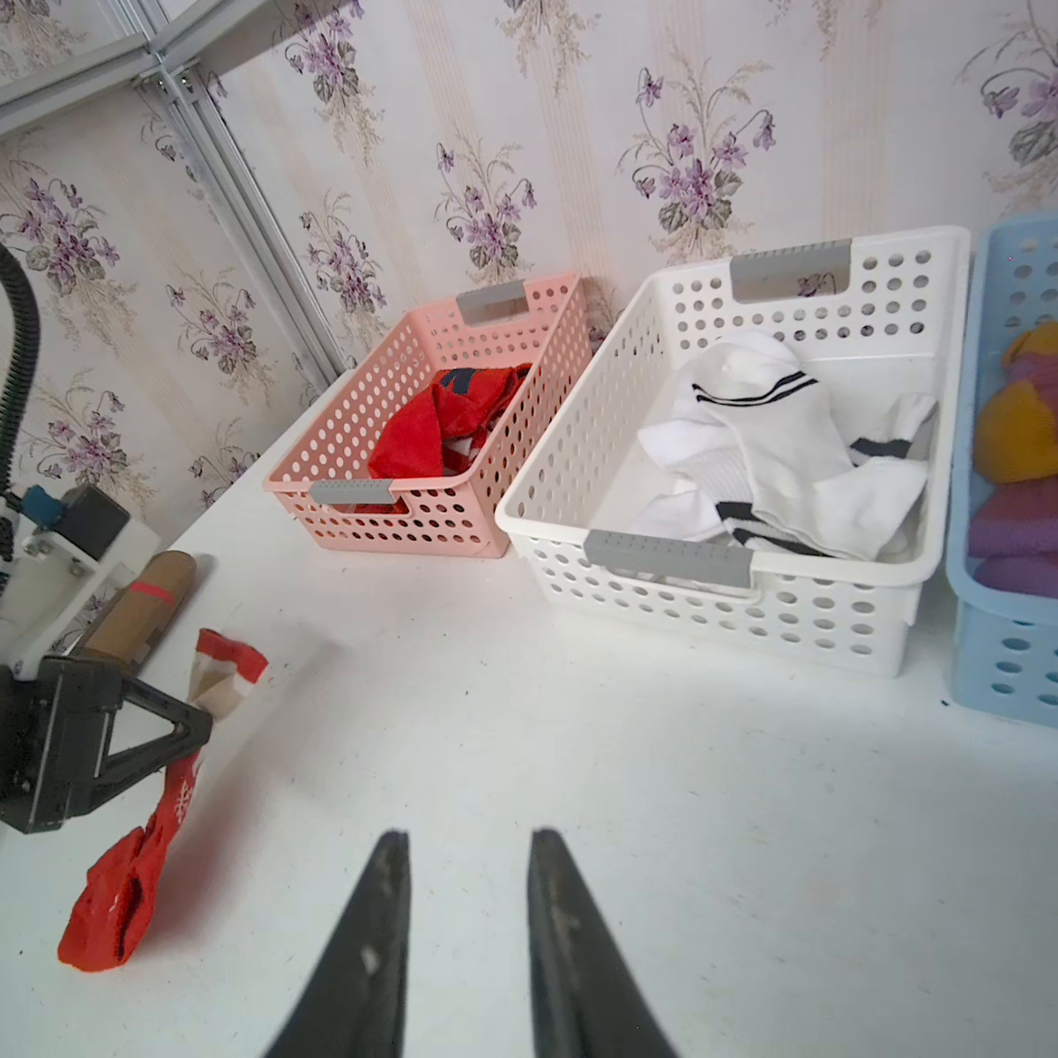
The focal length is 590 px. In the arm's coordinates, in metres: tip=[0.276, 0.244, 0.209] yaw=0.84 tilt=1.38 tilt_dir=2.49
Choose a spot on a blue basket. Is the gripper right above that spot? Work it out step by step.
Blue basket: at (1055, 663)
Spot straight below the gripper: below the picture
Error right in the picture ≈ 0.176 m
Error up in the picture ≈ 0.102 m
Picture right, in the arm's axes = (cos(yaw), sin(yaw)) = (cos(0.84), sin(0.84)) = (0.667, 0.745)
Picture up, in the arm's axes = (-sin(yaw), cos(yaw)) = (-0.745, 0.667)
Move = error right × picture right + error up × picture up = 0.176 × (0.667, 0.745) + 0.102 × (-0.745, 0.667) = (0.041, 0.199) m
Goal = tip + move = (0.276, 0.244) + (0.041, 0.199) = (0.317, 0.443) m
Distance to move = √(0.041² + 0.199²) = 0.203 m
Lined up (within 0.02 m)? 0.203 ≥ 0.02, so no
